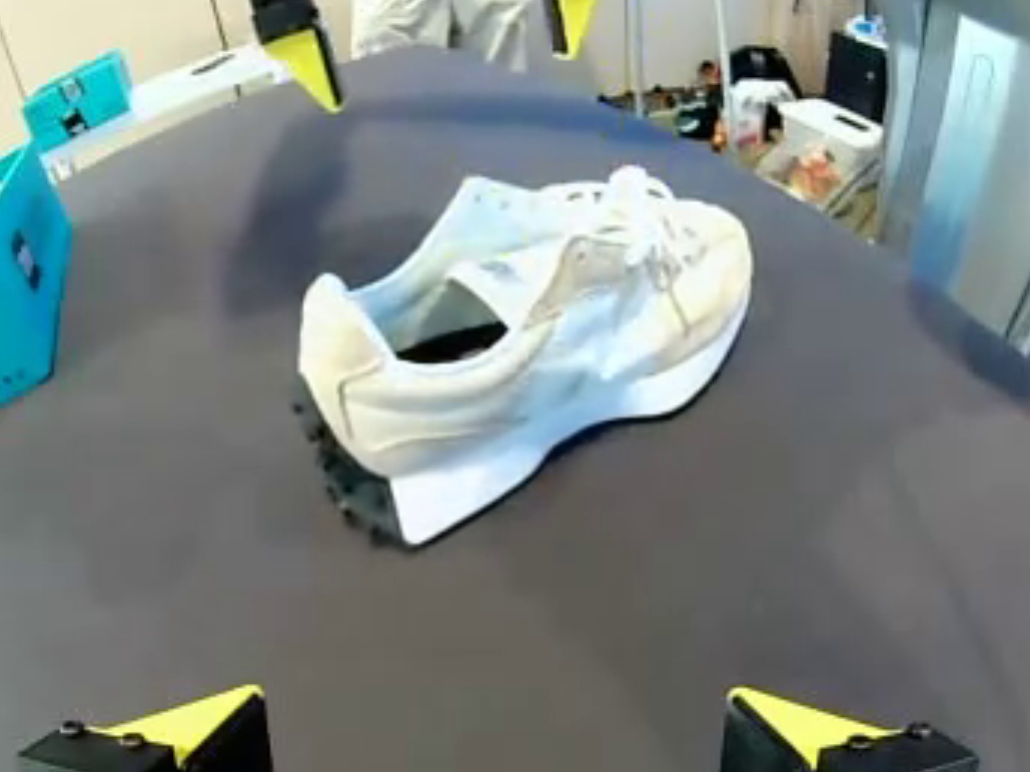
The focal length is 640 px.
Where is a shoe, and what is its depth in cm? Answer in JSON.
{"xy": [587, 301], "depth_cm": 27.5}
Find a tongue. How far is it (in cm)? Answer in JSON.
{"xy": [508, 280], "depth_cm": 27.7}
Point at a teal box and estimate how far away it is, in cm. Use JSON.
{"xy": [88, 97], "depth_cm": 118.7}
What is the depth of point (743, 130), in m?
2.265
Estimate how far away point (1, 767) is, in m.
0.227
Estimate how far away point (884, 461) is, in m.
0.306
